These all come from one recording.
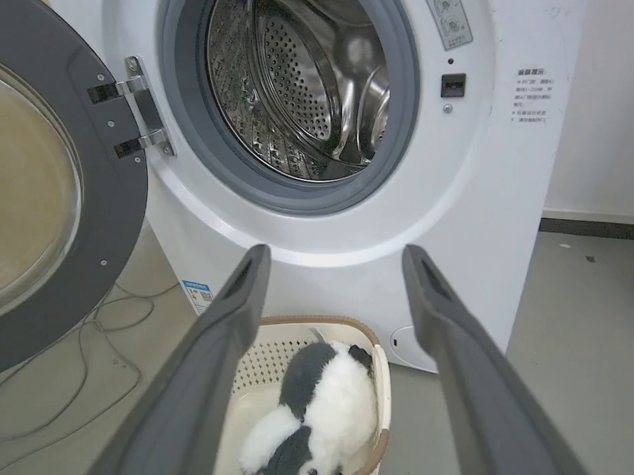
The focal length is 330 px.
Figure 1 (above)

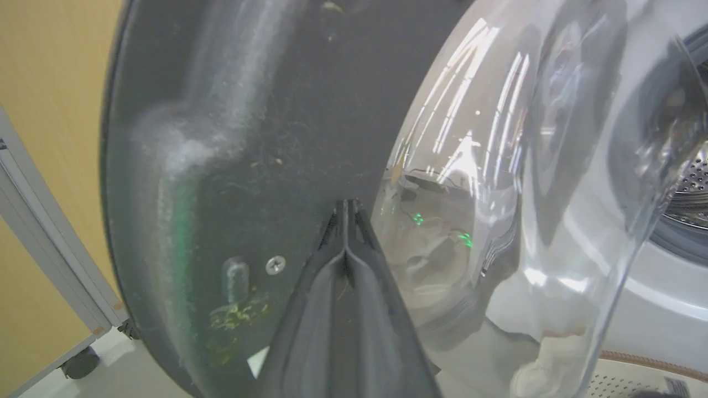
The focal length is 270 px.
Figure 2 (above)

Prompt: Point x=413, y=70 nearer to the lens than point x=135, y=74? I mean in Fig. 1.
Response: yes

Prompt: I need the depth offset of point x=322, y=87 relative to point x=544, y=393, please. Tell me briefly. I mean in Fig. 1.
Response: The gap is 21.9 cm.

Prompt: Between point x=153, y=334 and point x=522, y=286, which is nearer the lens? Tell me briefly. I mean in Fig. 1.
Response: Pretty sure it's point x=522, y=286.

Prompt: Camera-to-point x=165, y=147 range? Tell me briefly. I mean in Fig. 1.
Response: 51.3 cm.

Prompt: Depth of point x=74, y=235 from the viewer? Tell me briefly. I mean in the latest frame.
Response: Point x=74, y=235 sits about 37.8 cm away.

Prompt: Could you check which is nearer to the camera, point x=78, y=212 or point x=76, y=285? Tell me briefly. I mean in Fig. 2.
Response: Point x=78, y=212, I think.

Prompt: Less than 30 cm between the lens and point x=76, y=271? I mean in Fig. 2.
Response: no

